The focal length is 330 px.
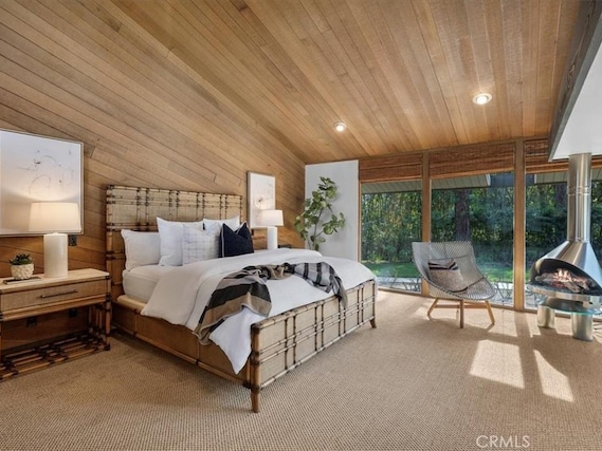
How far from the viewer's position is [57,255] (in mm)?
2796

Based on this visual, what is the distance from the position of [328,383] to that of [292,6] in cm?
323

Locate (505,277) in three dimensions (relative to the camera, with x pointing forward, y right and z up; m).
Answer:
(4.53, 2.83, -0.72)

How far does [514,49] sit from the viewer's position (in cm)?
294

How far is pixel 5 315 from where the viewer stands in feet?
8.05

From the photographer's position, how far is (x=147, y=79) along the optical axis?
148 inches

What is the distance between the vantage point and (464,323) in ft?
12.5

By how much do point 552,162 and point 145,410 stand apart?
197 inches

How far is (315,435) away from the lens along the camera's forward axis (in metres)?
1.88

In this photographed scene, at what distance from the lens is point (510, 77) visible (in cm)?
328

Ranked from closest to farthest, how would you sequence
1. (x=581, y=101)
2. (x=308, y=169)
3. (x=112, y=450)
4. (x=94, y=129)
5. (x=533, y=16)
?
1. (x=112, y=450)
2. (x=581, y=101)
3. (x=533, y=16)
4. (x=94, y=129)
5. (x=308, y=169)

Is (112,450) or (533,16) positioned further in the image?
(533,16)

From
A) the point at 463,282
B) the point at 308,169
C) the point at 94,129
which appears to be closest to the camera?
the point at 94,129

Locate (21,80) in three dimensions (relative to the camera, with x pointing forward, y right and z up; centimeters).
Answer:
(287, -241, 125)

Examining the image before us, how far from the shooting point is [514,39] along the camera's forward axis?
2853 mm

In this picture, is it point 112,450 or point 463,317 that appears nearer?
point 112,450

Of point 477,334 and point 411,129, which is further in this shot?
point 411,129

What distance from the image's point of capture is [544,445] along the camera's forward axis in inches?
69.9

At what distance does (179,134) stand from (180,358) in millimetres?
2691

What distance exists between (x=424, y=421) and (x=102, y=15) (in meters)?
4.47

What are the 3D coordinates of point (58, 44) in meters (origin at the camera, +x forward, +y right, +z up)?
(3.06, -2.23, 1.67)

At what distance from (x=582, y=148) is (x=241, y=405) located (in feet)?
12.9

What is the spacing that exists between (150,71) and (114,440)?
361 cm
